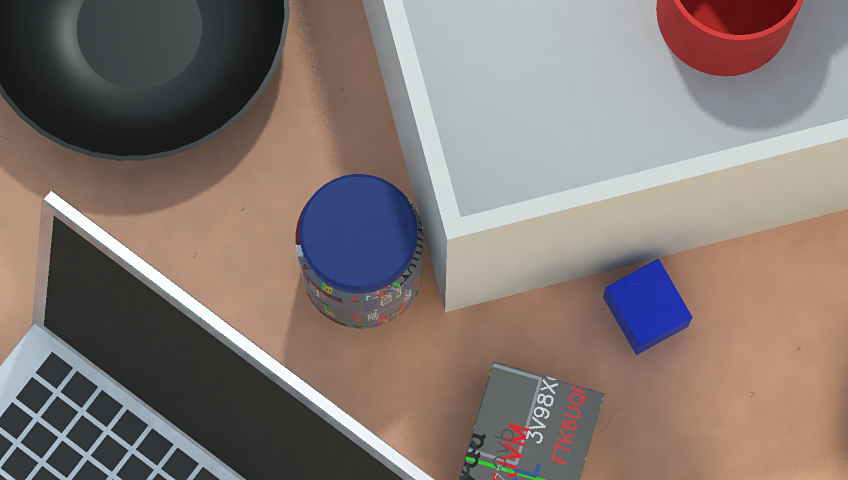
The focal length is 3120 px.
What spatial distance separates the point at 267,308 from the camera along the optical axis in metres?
1.875

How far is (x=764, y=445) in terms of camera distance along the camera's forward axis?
1.858m

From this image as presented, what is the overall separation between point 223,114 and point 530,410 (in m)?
0.256

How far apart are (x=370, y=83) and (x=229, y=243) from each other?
0.131 metres

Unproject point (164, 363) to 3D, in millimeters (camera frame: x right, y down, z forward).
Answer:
(-147, 70, 1768)

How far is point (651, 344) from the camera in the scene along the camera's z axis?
185.8cm

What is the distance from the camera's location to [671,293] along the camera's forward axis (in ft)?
6.043

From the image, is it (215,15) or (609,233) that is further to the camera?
(215,15)

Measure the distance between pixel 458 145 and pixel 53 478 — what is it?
31.5 centimetres

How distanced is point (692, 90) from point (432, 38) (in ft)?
0.530

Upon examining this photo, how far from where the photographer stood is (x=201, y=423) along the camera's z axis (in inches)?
71.15

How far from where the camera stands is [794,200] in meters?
1.813

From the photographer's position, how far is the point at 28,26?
1895 mm

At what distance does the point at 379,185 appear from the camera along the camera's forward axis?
5.804 ft

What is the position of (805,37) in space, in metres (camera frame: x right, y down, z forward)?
(0.233, -0.124, 1.905)

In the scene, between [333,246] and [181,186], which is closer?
[333,246]

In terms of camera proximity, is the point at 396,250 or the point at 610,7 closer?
the point at 396,250

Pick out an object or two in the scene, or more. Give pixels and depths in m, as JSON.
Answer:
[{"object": "block", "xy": [647, 306], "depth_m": 1.840}]
